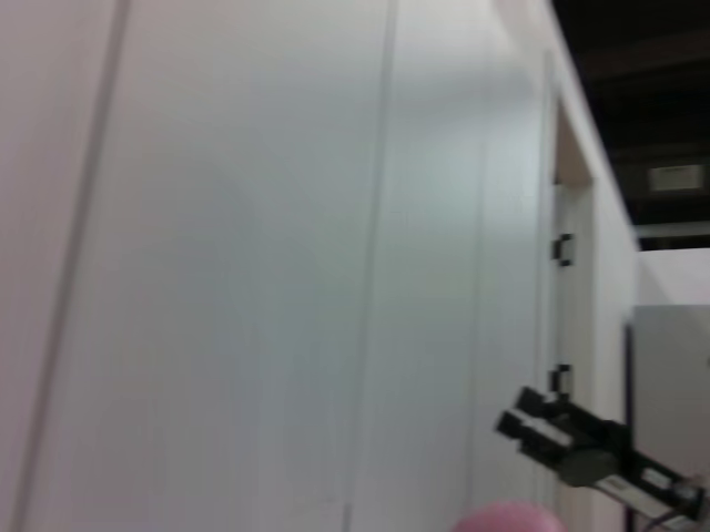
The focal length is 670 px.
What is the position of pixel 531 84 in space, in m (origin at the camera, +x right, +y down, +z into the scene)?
(0.340, -0.341, 1.258)

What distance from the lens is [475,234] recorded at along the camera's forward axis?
974mm

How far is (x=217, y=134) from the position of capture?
19.17 inches

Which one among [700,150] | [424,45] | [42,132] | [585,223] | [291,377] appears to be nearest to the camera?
[42,132]

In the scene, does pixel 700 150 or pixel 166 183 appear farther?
pixel 700 150

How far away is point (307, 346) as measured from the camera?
0.596 meters

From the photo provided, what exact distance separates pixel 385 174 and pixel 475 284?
0.315 m

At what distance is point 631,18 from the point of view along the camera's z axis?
9.110 feet

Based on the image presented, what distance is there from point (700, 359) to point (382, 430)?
168.8 cm

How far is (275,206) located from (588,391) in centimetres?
134.2

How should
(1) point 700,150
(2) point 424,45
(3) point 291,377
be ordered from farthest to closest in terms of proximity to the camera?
(1) point 700,150 > (2) point 424,45 > (3) point 291,377

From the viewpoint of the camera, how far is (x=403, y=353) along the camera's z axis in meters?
0.762

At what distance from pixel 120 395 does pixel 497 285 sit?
0.752 m

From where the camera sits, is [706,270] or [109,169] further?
[706,270]

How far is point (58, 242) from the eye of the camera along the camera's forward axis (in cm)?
38.0

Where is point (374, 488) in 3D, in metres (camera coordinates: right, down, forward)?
(0.028, 0.229, 0.706)

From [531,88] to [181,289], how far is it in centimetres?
97.8

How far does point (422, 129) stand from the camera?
80.9cm

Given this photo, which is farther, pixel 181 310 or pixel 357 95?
pixel 357 95

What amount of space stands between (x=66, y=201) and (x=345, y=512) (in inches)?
16.57

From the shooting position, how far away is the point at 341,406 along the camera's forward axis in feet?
2.120

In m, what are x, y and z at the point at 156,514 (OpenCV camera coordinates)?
(-0.125, 0.161, 0.446)

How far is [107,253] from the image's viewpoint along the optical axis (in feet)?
1.342
